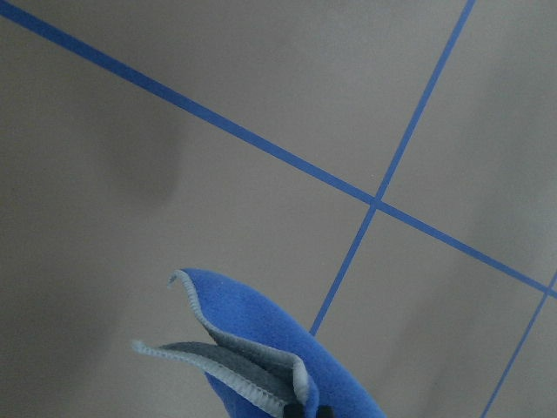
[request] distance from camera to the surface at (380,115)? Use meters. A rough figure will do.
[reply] 0.43 meters
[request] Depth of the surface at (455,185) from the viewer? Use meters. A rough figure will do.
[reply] 0.50 meters
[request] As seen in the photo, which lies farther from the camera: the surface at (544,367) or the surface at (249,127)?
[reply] the surface at (544,367)
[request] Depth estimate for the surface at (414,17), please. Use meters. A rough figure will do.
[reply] 0.41 meters
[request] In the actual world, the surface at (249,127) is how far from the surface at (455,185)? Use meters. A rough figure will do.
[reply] 0.28 meters
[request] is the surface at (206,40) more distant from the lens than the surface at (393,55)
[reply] no
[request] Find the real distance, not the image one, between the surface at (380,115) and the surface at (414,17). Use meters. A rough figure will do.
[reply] 0.10 meters
